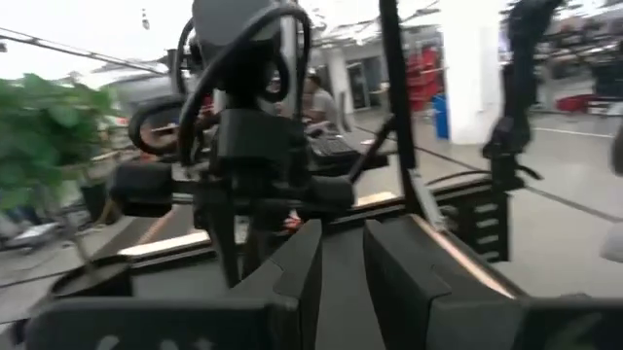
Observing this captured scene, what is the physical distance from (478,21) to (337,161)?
359.6 centimetres

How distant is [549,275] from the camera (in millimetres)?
1605

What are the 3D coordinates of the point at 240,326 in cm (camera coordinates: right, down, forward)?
(-0.8, 1.7, 3.5)

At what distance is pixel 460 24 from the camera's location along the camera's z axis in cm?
373.1

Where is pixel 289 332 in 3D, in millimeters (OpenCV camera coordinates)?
(-3, 21, 42)

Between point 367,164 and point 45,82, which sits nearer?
point 45,82

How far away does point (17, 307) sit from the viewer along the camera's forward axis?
2.544 meters

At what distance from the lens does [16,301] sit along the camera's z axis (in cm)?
263.6

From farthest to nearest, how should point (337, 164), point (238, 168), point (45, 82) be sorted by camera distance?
1. point (337, 164)
2. point (45, 82)
3. point (238, 168)

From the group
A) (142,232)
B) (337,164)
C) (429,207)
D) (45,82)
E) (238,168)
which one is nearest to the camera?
(238,168)

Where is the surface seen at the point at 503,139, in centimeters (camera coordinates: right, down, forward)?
(43.9, -9.0, 72.5)

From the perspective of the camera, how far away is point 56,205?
1.534 feet

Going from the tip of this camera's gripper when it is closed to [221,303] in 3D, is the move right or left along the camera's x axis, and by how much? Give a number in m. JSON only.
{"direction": "left", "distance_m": 0.021}

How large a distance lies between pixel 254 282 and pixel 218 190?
0.573ft

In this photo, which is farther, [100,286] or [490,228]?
[490,228]

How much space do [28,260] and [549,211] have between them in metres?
5.063

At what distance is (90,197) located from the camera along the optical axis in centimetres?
410.2

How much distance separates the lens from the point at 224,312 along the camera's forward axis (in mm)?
35

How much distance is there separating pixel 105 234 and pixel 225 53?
4386mm

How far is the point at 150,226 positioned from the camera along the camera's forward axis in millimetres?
3751

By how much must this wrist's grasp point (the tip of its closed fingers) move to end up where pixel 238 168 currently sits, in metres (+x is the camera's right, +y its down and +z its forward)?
(-0.062, -0.025, 0.105)

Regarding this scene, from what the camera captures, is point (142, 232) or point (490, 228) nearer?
point (490, 228)

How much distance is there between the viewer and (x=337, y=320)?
0.456 meters

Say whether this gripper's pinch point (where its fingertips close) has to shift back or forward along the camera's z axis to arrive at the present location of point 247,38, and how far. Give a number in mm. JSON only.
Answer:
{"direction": "forward", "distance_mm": 103}

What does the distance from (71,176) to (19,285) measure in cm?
358.6

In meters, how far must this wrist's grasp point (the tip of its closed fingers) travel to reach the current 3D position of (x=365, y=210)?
0.686

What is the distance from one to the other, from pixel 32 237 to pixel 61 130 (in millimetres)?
4655
